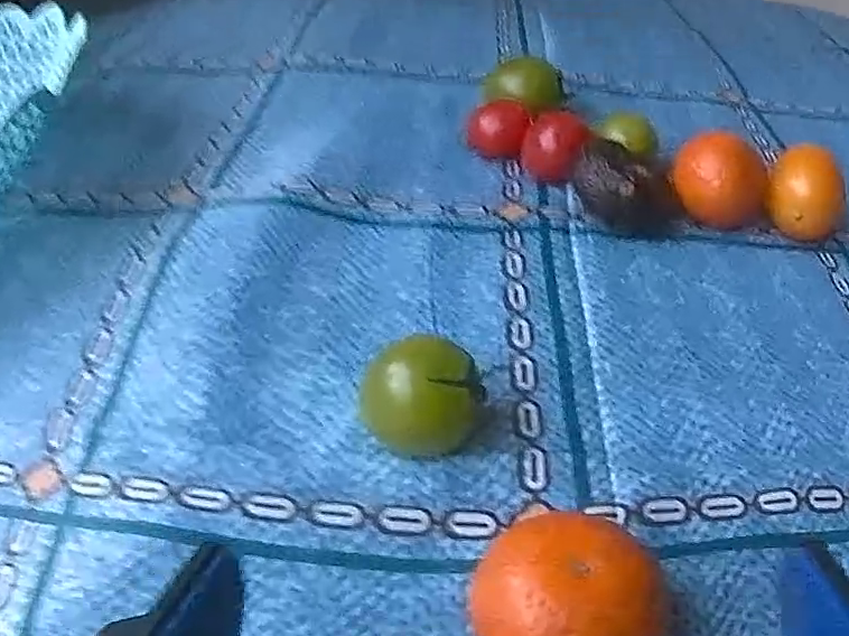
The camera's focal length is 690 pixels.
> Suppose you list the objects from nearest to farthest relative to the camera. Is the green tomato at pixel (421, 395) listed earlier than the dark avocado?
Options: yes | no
yes
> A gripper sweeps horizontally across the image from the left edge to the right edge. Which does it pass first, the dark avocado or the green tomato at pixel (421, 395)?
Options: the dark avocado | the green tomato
the green tomato
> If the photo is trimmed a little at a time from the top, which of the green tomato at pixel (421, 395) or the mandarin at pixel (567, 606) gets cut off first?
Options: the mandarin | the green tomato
the green tomato
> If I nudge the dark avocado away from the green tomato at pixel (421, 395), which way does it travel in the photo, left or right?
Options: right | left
right
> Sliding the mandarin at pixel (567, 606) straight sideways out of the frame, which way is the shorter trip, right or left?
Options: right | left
right
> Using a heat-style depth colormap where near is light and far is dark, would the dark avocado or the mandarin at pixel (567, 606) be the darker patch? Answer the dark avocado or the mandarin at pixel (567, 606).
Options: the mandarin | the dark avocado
the dark avocado
